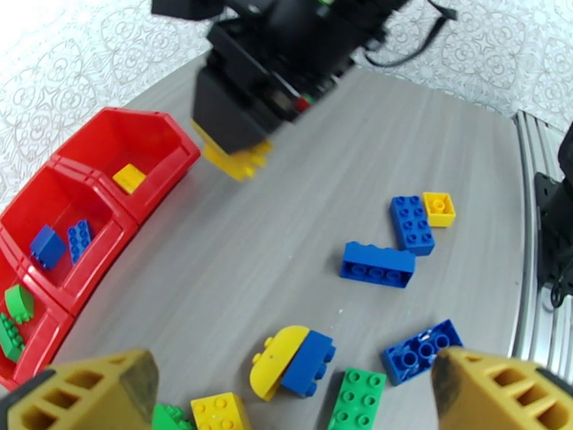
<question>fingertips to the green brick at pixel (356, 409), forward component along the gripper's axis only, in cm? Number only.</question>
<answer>5.1</answer>
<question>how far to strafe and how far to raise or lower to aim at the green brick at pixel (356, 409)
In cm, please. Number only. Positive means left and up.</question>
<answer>-4.8, -12.7</answer>
